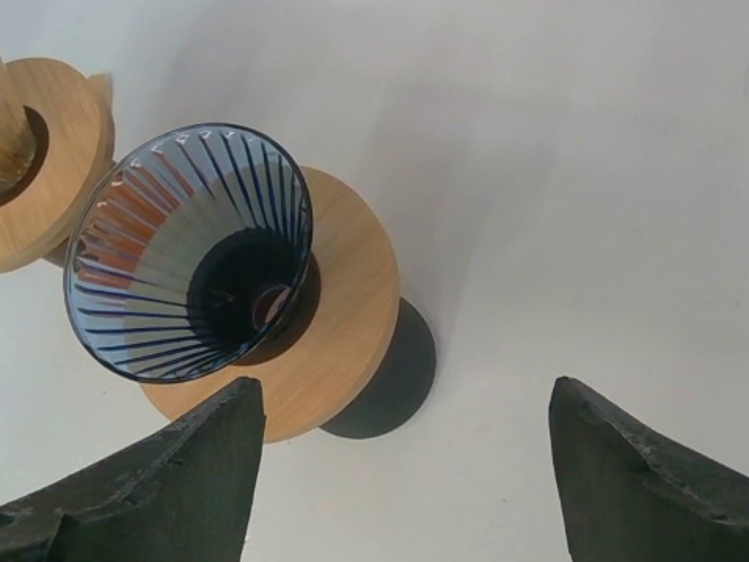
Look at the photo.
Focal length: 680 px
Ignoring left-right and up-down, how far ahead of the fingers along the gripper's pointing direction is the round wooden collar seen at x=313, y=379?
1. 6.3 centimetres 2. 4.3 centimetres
1.
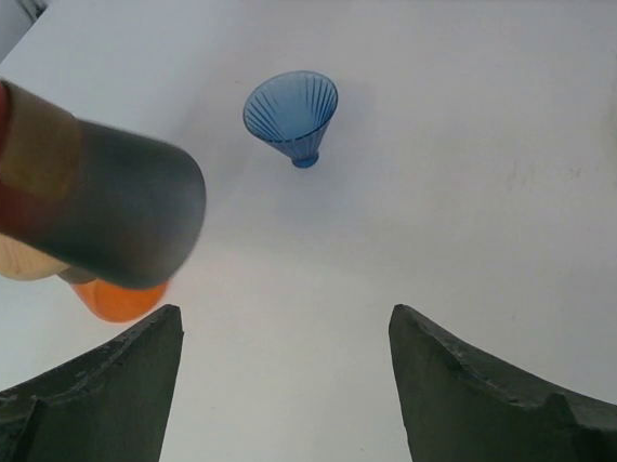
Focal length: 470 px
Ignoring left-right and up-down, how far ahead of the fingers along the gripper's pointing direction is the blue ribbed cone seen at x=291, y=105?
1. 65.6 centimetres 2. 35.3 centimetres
2.
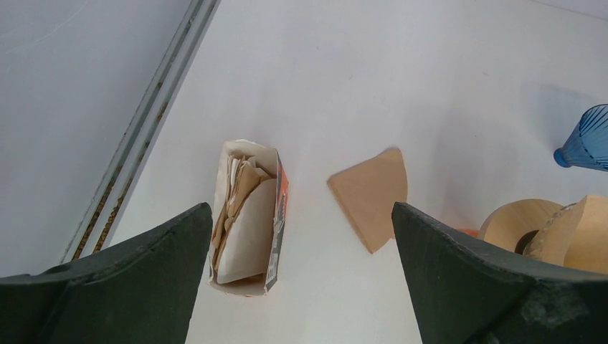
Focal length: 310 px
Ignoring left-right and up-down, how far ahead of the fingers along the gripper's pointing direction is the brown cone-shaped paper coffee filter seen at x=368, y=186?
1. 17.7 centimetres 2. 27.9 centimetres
1.
